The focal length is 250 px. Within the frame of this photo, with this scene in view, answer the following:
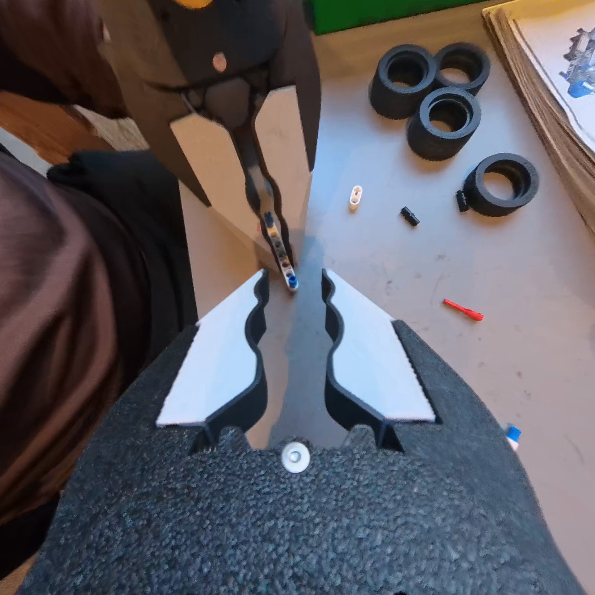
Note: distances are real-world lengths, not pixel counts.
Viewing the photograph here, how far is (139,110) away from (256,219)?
7.1cm

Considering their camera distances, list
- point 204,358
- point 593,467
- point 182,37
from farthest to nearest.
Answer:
point 593,467
point 182,37
point 204,358

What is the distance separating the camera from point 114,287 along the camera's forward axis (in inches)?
9.50

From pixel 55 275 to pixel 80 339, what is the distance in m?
0.054

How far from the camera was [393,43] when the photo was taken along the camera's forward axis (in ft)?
0.691

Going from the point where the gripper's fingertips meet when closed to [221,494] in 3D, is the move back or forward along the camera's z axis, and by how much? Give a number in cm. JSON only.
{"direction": "back", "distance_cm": 10.7}

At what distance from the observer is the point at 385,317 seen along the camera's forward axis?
9.8cm

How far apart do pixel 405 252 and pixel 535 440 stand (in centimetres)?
14.7

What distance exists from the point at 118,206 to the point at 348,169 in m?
0.280

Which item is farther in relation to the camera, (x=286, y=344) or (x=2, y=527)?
(x=2, y=527)

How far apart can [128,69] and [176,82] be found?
0.064 feet

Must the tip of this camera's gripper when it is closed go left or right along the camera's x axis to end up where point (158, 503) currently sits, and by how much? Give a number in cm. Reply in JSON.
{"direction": "left", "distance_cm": 2.5}

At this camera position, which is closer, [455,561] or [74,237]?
[455,561]

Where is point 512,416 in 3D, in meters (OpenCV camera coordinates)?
(0.141, 0.078, 0.164)

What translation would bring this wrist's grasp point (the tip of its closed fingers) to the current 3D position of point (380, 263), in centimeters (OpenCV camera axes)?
(6.2, -1.1, 3.2)

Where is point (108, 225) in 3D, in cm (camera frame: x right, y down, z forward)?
(-20.5, -7.8, 27.1)

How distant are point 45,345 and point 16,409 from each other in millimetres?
45

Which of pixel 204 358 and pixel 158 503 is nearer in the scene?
pixel 158 503

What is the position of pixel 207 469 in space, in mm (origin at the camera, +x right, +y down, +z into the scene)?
(-18, 34, 49)

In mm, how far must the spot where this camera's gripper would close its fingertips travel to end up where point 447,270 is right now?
113

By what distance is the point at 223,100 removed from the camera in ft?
0.437

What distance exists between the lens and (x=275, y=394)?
0.576 ft

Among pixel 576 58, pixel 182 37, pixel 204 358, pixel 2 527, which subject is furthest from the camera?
pixel 2 527

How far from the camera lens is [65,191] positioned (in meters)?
0.278

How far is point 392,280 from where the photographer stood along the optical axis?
0.598ft

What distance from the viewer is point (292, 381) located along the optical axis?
0.578ft

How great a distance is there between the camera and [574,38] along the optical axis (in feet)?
0.609
